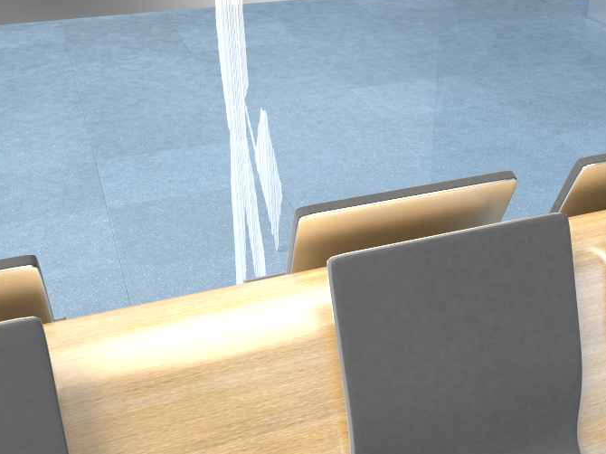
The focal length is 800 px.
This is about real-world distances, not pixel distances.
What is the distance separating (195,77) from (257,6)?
5.36 feet

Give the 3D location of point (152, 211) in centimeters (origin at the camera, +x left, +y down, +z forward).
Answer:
(63, -7, 344)

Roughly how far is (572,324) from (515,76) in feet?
11.6

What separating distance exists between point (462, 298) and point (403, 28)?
4542 mm

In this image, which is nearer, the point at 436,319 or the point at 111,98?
the point at 436,319

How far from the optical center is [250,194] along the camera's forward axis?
8.70 ft

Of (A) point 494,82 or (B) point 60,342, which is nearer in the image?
(B) point 60,342

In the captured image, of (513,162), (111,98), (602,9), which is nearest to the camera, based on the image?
(513,162)

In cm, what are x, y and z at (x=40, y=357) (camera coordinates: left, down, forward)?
(41, 20, 128)

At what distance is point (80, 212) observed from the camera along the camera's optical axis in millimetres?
3447

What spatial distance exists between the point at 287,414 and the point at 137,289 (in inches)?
61.5

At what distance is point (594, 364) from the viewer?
5.45 feet

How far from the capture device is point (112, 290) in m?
2.93

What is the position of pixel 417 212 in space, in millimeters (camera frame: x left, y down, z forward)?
(-238, -29, 1657)

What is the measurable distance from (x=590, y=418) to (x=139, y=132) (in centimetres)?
301

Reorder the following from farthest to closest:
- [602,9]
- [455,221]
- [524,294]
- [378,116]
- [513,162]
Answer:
[602,9]
[378,116]
[513,162]
[455,221]
[524,294]

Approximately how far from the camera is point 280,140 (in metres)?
4.05

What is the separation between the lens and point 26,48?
5416 millimetres

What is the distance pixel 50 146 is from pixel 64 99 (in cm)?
64

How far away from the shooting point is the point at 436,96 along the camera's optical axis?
14.9 ft

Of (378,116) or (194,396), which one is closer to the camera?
(194,396)

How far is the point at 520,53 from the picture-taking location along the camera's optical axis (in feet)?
17.0

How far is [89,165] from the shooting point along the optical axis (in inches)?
151
